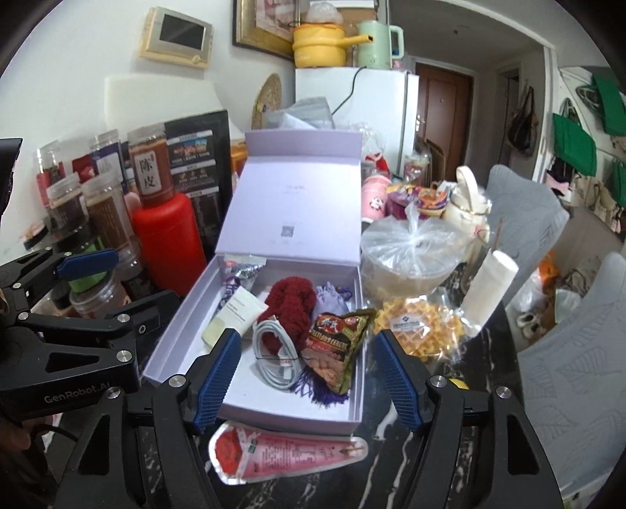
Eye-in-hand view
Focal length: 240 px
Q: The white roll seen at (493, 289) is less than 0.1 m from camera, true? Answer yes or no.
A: no
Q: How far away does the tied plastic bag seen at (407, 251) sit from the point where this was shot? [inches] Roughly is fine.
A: 12 in
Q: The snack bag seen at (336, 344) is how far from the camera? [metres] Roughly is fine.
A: 0.23 m
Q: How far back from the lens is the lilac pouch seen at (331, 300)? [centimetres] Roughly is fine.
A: 31 cm
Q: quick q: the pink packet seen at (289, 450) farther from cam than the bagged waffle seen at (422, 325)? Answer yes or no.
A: no
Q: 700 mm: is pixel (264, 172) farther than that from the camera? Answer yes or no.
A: no
